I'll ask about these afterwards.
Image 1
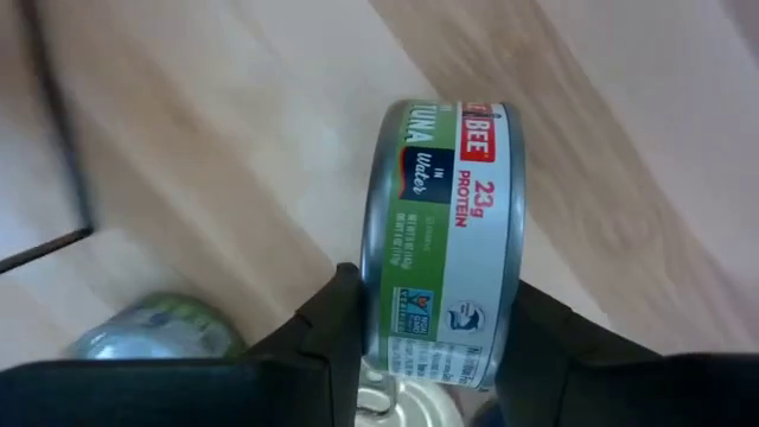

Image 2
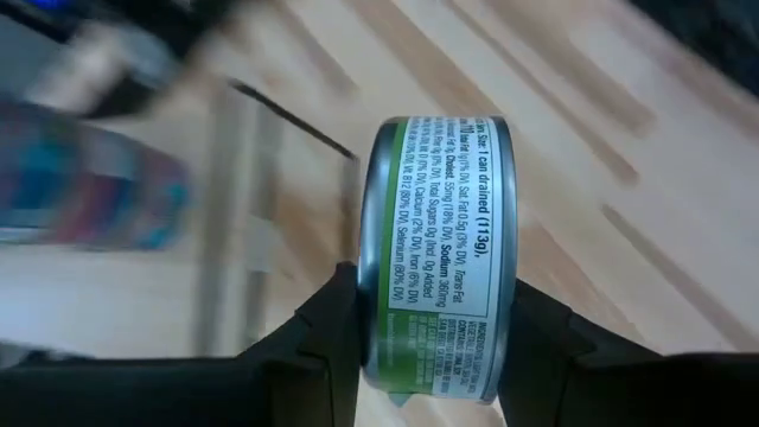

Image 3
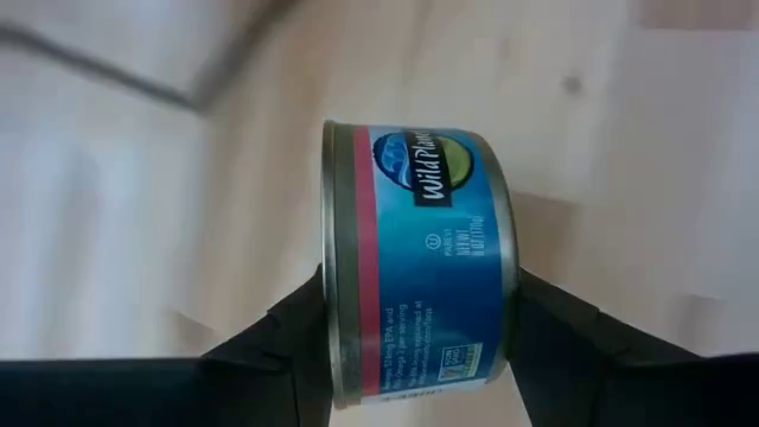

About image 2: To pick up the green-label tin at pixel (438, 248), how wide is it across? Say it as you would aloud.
three centimetres
